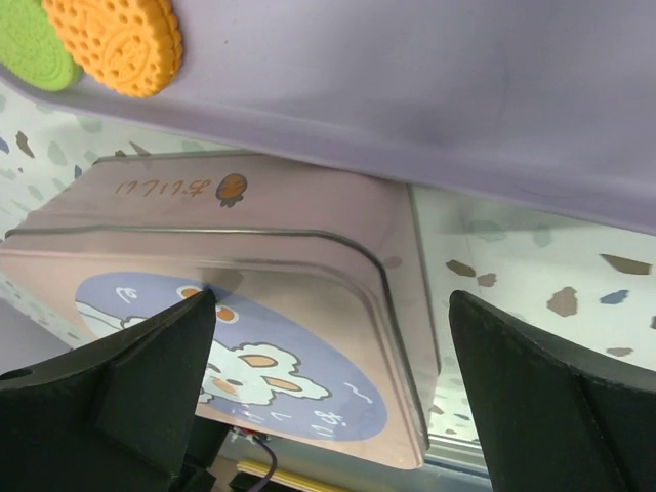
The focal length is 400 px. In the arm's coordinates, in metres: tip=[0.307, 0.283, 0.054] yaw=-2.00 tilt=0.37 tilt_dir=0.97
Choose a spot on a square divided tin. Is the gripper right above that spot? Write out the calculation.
Square divided tin: at (322, 361)
Going straight down, the gripper lands at: (332, 300)
Offset right in the image ≈ 0.000 m
Offset up in the image ≈ -0.024 m
Image right, in the arm's axes = (cos(yaw), sin(yaw)) = (cos(-2.00), sin(-2.00)) = (-0.416, -0.909)
Image up, in the arm's axes = (-sin(yaw), cos(yaw)) = (0.909, -0.416)
Move = offset right × image right + offset up × image up = 0.000 × (-0.416, -0.909) + (-0.024) × (0.909, -0.416) = (-0.022, 0.010) m
Target = tip + move = (0.307, 0.283) + (-0.022, 0.010) = (0.285, 0.293) m
Length of the move = √((-0.022)² + 0.010²) = 0.024 m
Lined up (within 0.02 m)? 0.024 ≥ 0.02, so no
